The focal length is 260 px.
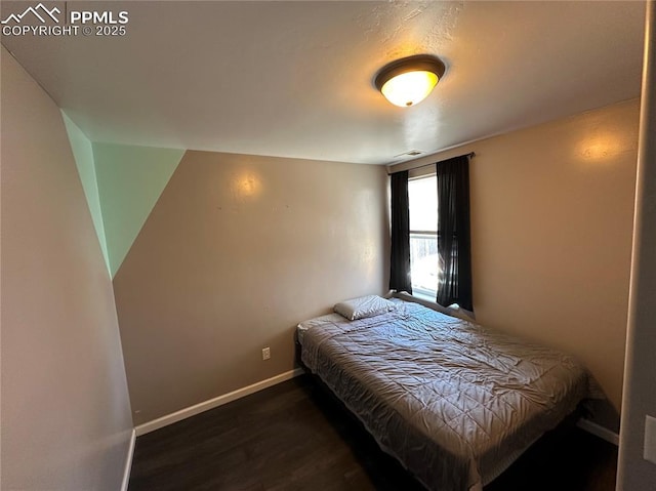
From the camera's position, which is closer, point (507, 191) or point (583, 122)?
point (583, 122)

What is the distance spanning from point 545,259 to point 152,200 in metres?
3.32

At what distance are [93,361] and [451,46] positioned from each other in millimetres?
2364

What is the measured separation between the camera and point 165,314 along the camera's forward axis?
7.45ft

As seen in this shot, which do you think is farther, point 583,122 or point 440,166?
point 440,166

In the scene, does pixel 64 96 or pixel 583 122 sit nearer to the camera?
pixel 64 96

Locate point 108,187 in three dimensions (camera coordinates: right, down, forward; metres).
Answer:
(-1.69, -0.45, 2.01)

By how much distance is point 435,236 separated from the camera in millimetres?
3145

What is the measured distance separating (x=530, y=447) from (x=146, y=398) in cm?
280

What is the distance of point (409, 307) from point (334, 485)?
1875mm

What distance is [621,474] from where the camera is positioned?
676mm

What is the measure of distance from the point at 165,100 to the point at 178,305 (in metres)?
1.66

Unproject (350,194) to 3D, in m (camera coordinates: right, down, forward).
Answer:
(0.28, -0.64, 3.27)

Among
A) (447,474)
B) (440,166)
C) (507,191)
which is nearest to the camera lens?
(447,474)

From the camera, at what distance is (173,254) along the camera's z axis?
2289mm

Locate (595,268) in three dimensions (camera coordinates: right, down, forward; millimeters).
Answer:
(1964, 166, 1927)

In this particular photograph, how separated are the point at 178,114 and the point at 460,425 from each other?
2405 millimetres

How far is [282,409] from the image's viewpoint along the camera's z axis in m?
2.41

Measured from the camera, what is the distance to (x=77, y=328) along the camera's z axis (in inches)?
50.6

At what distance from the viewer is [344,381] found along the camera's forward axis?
6.66ft

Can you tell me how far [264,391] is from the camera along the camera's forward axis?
8.83 feet

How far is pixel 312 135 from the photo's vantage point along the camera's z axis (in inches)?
85.0

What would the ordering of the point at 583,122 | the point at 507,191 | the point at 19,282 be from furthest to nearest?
the point at 507,191, the point at 583,122, the point at 19,282
